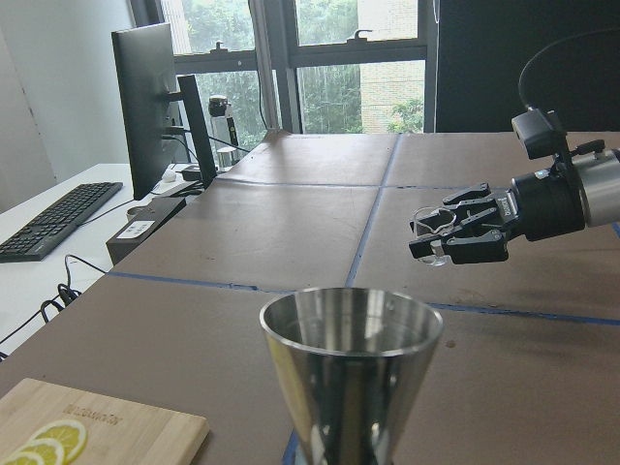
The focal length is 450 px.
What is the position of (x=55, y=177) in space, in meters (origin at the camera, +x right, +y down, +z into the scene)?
(-1.203, -0.270, 2.122)

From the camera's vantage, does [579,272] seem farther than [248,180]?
No

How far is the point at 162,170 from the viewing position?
1051 millimetres

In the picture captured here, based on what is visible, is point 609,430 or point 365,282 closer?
point 609,430

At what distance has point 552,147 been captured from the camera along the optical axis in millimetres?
457

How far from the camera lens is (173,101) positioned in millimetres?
1085

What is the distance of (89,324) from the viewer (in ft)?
2.041

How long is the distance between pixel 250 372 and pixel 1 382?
301 mm

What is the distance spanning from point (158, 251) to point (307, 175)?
1.348ft

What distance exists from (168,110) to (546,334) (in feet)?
3.111

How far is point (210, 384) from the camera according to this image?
505 millimetres

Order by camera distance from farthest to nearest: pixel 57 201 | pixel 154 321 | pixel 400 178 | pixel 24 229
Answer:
1. pixel 57 201
2. pixel 24 229
3. pixel 400 178
4. pixel 154 321

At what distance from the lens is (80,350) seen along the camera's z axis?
57.6 centimetres

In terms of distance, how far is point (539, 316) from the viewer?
554 mm

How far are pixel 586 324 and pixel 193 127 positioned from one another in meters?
0.925

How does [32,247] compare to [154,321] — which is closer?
[154,321]

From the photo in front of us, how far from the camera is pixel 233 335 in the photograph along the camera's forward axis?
575mm

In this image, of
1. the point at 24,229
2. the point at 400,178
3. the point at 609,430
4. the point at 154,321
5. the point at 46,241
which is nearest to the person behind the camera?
the point at 609,430

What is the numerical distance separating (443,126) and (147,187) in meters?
1.244

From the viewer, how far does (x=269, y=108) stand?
1.337 m

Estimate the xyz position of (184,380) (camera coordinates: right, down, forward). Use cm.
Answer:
(-14.4, 16.6, 51.4)

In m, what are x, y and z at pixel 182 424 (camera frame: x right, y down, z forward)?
(-0.124, 0.184, 0.437)

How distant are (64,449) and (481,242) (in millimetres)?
469
